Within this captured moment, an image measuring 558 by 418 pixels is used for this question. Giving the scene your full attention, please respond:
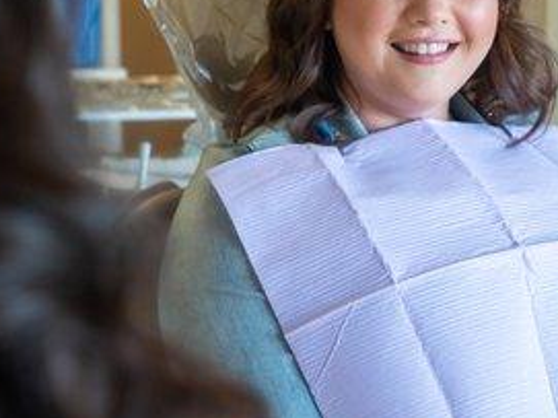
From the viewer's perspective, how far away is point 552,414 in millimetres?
1528

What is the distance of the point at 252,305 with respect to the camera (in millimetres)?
1500

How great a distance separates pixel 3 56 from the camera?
460 mm

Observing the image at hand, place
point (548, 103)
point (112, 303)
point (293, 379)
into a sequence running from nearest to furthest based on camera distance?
1. point (112, 303)
2. point (293, 379)
3. point (548, 103)

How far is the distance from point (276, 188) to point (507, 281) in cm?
27

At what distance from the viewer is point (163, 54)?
5916mm

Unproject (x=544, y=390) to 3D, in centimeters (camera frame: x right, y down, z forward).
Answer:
(29, 20, 153)

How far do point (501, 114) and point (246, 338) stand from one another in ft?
1.65

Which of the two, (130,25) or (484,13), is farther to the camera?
(130,25)

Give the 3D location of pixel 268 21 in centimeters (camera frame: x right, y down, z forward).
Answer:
(-1, -23, 178)

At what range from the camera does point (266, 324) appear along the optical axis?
4.91 feet

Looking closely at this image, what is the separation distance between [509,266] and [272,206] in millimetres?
268

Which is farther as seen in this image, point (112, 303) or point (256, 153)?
point (256, 153)

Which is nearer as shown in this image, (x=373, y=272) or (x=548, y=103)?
(x=373, y=272)

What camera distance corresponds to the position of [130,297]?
1.68 feet

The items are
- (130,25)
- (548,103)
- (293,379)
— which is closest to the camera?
(293,379)

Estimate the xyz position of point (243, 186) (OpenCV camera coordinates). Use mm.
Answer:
(-38, -25, 1553)

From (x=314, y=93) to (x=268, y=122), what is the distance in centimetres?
8

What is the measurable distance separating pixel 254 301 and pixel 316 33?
39 centimetres

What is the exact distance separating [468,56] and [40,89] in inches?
51.6

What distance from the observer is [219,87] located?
73.1 inches

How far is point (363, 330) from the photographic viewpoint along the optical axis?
4.89 feet

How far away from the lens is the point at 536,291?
61.5 inches
